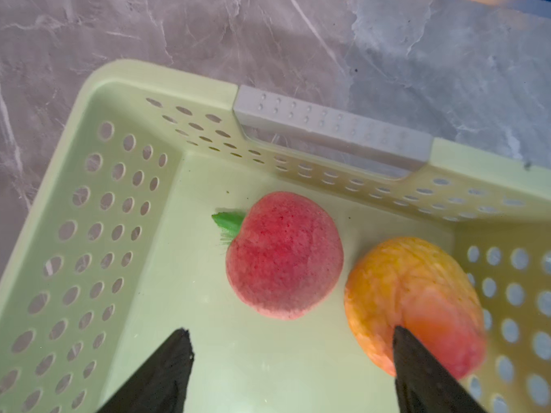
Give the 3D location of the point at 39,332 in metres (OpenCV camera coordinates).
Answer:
(-0.101, 0.050, 0.128)

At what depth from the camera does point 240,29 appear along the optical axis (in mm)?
204

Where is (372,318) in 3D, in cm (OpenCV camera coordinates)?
(4.5, 4.7, 12.5)

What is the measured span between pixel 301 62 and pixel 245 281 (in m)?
0.152

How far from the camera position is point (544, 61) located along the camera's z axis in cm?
17.8

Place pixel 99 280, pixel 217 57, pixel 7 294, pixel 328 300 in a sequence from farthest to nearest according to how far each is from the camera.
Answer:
1. pixel 217 57
2. pixel 328 300
3. pixel 99 280
4. pixel 7 294

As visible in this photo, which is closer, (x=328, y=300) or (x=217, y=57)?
(x=328, y=300)

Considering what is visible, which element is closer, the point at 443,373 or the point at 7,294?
the point at 443,373

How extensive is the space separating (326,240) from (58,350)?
135 mm

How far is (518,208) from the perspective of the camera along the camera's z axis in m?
0.110

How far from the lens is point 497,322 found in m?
0.126

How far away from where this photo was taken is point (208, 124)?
13.3 centimetres

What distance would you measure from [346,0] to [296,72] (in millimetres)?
67

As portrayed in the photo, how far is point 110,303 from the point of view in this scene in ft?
0.540

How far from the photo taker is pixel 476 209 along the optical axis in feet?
0.419

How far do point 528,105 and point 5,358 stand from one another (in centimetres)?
31.2

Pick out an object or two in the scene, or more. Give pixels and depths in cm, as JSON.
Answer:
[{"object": "peach", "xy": [284, 254], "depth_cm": 12.4}, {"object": "orange fruit", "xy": [406, 288], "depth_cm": 11.7}]

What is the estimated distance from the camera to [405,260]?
0.124 meters
